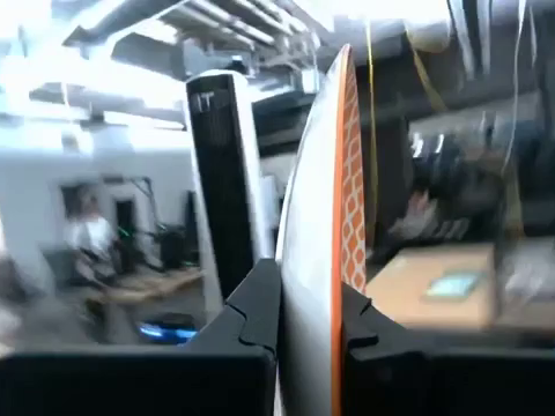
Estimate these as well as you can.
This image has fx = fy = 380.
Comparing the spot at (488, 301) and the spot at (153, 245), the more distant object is the spot at (153, 245).
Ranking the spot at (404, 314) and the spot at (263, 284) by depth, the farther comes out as the spot at (404, 314).
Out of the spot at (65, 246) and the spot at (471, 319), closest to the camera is the spot at (471, 319).
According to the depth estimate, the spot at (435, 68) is 418 cm from the camera.
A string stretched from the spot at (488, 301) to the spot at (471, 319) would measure 27 cm.
